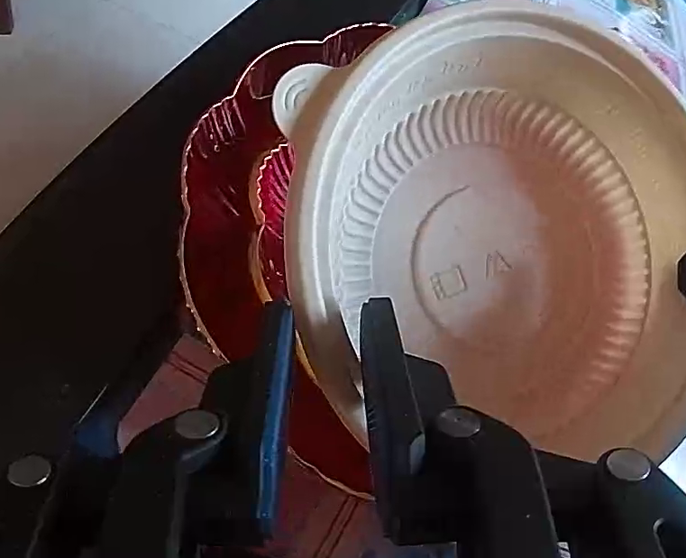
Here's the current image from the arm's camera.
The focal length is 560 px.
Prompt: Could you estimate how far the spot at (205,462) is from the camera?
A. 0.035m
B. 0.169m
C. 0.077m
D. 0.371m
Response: C

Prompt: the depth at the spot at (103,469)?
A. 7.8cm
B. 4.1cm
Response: A

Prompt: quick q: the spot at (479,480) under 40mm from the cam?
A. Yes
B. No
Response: B

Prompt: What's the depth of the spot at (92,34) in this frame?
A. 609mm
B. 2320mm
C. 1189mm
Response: C

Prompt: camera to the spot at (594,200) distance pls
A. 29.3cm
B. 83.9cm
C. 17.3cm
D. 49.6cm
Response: C

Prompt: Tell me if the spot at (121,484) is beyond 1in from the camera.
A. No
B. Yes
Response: B

